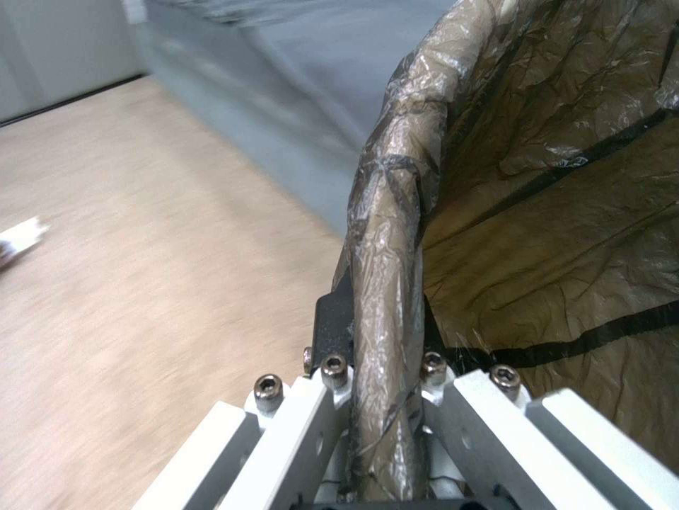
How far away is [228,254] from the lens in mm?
732

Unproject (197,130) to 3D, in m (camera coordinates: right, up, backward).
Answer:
(-0.426, 0.288, -1.040)

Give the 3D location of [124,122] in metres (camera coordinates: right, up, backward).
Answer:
(-0.679, 0.322, -1.087)

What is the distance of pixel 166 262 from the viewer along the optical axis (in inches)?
28.34

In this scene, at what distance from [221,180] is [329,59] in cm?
43.8

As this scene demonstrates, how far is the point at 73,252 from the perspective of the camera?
74.3 cm

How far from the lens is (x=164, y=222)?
80.0 centimetres

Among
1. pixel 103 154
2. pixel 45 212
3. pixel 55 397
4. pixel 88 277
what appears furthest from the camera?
pixel 103 154

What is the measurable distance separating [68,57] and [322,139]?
1145 mm

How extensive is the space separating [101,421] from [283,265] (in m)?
0.358

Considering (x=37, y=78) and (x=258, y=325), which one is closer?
(x=258, y=325)

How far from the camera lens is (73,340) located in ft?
1.975

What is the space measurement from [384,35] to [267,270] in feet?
1.345

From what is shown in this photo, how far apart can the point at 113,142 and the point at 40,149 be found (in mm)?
203

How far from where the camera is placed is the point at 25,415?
518 mm

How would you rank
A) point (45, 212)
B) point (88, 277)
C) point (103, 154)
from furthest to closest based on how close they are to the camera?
1. point (103, 154)
2. point (45, 212)
3. point (88, 277)

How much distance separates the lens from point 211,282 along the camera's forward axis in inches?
26.91

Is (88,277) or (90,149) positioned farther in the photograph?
(90,149)

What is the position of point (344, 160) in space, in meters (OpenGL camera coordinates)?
(0.009, 0.117, -0.554)

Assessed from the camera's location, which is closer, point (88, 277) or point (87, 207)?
point (88, 277)

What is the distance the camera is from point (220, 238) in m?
0.765

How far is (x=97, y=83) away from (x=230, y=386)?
45.64 inches

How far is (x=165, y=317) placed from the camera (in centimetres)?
63.0
